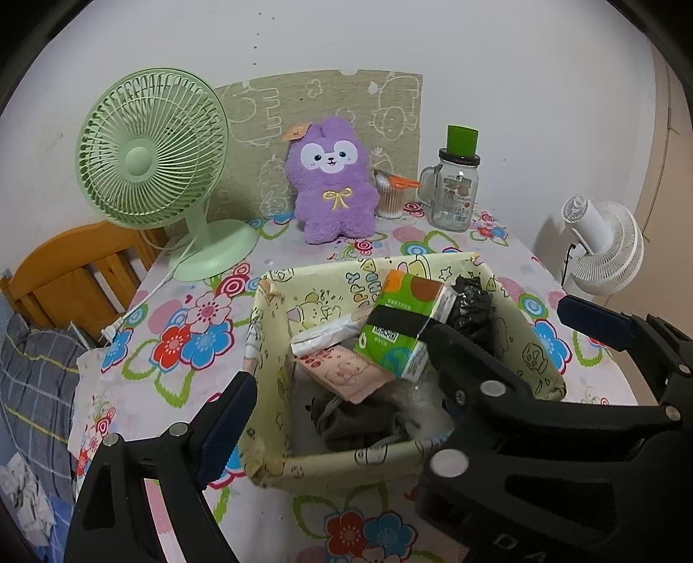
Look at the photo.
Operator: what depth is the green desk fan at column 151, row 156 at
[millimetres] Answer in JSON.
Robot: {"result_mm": 200}
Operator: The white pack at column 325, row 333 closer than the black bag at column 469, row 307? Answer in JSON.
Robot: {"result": false}
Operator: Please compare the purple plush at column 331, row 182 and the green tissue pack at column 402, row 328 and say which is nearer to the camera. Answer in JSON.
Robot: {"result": "green tissue pack"}
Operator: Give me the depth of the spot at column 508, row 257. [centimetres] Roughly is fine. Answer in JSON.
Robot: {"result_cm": 39}
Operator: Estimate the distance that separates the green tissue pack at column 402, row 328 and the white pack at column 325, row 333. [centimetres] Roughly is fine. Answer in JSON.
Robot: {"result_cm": 7}
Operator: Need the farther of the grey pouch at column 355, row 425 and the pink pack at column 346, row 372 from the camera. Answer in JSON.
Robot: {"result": "pink pack"}
